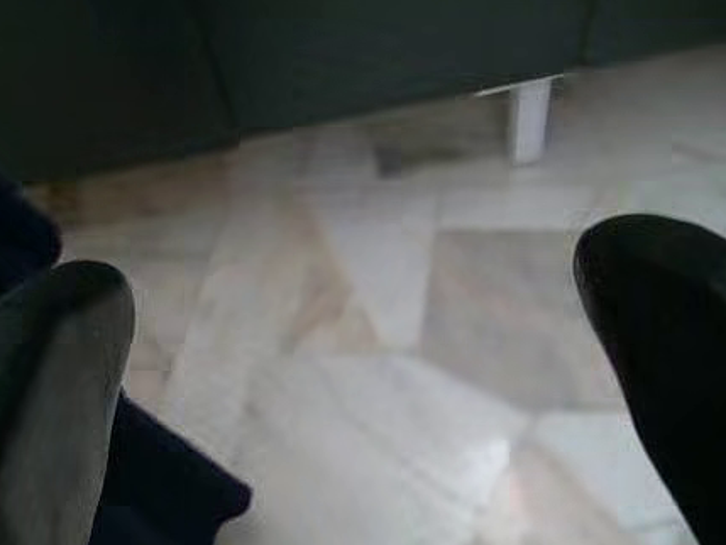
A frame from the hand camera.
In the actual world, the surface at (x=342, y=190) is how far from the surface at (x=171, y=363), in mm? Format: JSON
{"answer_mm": 339}
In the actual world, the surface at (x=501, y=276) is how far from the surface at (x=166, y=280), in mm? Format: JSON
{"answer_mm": 447}
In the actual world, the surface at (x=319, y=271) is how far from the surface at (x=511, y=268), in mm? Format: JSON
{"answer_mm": 245}
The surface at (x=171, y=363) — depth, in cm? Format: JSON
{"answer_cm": 85.6}
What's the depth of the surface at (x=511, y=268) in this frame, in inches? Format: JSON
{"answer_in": 34.4}
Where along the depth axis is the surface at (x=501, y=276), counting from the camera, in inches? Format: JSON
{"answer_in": 34.1}
